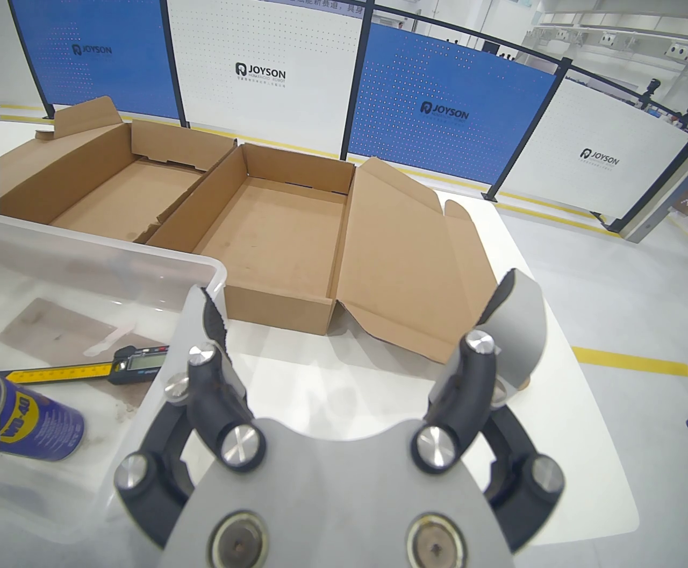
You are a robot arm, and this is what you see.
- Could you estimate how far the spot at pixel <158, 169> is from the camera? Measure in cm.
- I'd say 47.2 centimeters.
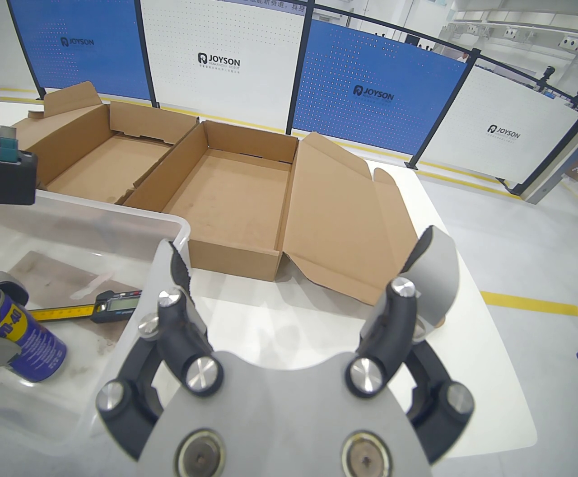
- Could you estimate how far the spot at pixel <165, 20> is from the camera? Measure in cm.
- I'd say 178.3 centimeters.
